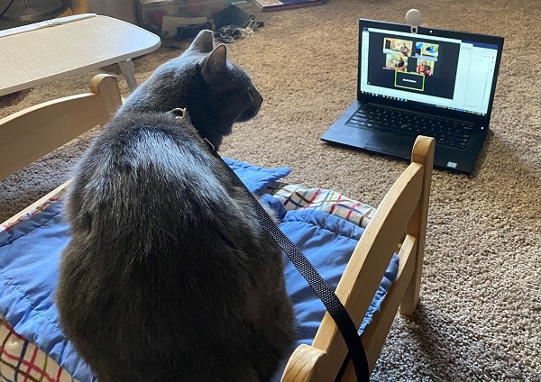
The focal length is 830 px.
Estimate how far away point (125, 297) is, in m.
0.936
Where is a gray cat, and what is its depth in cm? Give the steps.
Pixel: (172, 248)
Edge pixels: (159, 69), (180, 380)
Apparent size = sqrt((180 - 159)**2 + (380 - 69)**2) = 312 px
True size ~ 36.1 cm
Distance from the camera = focal length * true size / apparent size = 830 * 36.1 / 312 = 96.0 cm
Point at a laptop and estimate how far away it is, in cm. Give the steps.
Pixel: (420, 93)
Edge pixels: (323, 134), (496, 78)
Apparent size = sqrt((496 - 323)**2 + (134 - 78)**2) = 182 px
True size ~ 37.2 cm
Distance from the camera = focal length * true size / apparent size = 830 * 37.2 / 182 = 169.6 cm
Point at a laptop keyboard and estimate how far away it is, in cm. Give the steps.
Pixel: (413, 124)
Edge pixels: (353, 114), (471, 134)
Apparent size = sqrt((471 - 353)**2 + (134 - 114)**2) = 120 px
True size ~ 24.8 cm
Distance from the camera = focal length * true size / apparent size = 830 * 24.8 / 120 = 171.5 cm
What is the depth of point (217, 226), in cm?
97.1
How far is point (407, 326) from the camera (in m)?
1.326
